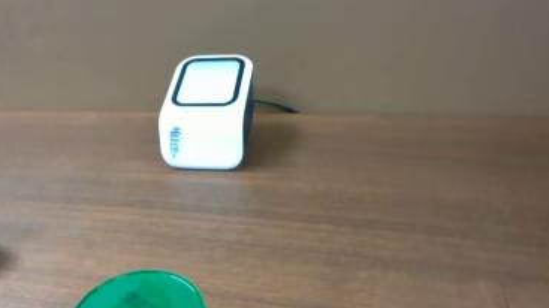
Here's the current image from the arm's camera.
Not the pixel distance, the real one: how far is point (238,169) from point (84,29)?
1) 5.2 cm 2) 30.6 cm 3) 9.4 cm 4) 17.0 cm

2

Camera-to-point (178,17) range?
1) 60.5 cm 2) 132.6 cm

1

Let me know whether point (340,23) is farther from the camera than 93 cm.
1) Yes 2) No

2

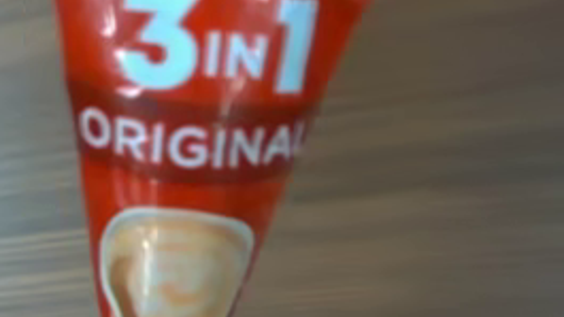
Not the pixel distance, the real one: how far is point (426,154) from point (473,3)?
1) 4.2 cm 2) 6.0 cm

1

Camera-to-point (426,154) range?
1) 20.2 cm 2) 10.7 cm 3) 37.9 cm

1

Let me know whether point (279,28) is farther from the camera than 10 cm.
1) Yes 2) No

2

